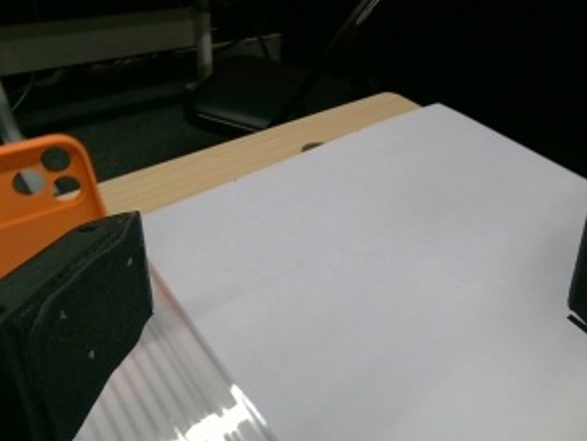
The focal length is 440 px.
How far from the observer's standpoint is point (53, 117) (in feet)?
5.78

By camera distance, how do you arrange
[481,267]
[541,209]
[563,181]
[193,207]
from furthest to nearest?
[563,181] > [541,209] > [193,207] > [481,267]

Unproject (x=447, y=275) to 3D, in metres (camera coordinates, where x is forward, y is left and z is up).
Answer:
(0.411, -0.151, -0.054)

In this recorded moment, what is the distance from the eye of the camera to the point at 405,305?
1.251 feet

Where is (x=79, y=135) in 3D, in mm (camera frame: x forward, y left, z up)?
(1684, 787, 315)

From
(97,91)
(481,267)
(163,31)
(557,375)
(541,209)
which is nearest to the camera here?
(557,375)

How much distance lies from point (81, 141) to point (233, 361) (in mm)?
1559

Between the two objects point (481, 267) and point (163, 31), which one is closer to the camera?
point (481, 267)

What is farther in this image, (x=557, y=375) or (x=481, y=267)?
(x=481, y=267)

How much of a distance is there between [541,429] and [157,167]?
0.48 meters

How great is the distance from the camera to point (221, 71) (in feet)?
3.99

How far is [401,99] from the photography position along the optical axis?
2.441 ft

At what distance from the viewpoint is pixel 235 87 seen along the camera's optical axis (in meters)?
1.15

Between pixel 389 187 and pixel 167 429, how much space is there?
345mm

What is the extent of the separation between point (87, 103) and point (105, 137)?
0.29 metres

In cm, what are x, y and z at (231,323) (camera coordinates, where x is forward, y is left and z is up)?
(35.7, 4.9, -8.4)

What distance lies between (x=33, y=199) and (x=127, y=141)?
59.22 inches

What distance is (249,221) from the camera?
1.478 feet

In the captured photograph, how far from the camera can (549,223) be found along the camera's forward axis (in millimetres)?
485

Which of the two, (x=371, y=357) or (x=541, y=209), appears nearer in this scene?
(x=371, y=357)

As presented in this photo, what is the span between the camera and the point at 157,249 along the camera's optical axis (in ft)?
1.36

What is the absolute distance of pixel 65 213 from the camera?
0.946 feet

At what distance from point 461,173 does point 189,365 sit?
40.6 centimetres
